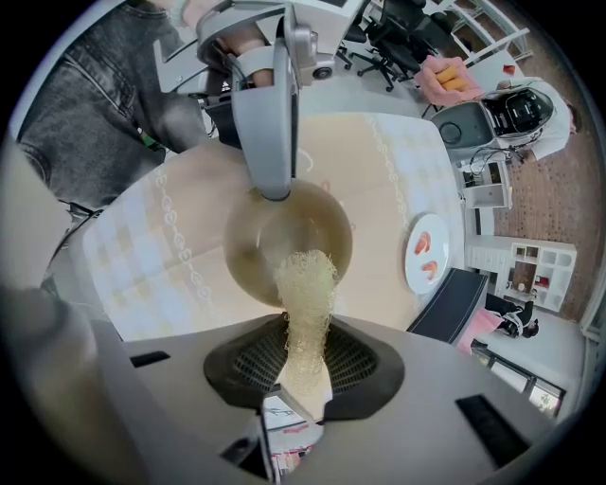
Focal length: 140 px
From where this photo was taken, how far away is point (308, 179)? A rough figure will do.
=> 17 cm
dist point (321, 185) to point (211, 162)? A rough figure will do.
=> 14 cm
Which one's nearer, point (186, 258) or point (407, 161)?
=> Point (186, 258)
